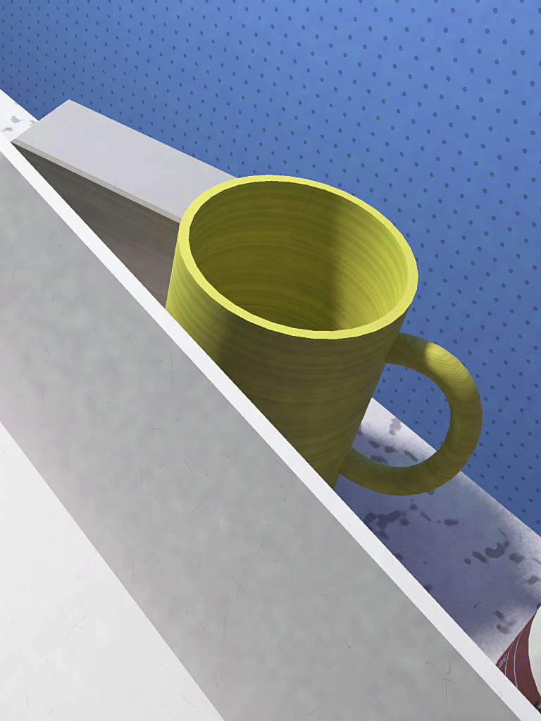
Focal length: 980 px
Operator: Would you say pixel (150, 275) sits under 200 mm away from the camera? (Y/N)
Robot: N
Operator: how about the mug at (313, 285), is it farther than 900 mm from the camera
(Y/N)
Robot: N
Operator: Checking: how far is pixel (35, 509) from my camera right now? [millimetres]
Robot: Pixel (35, 509) sits about 330 mm away.
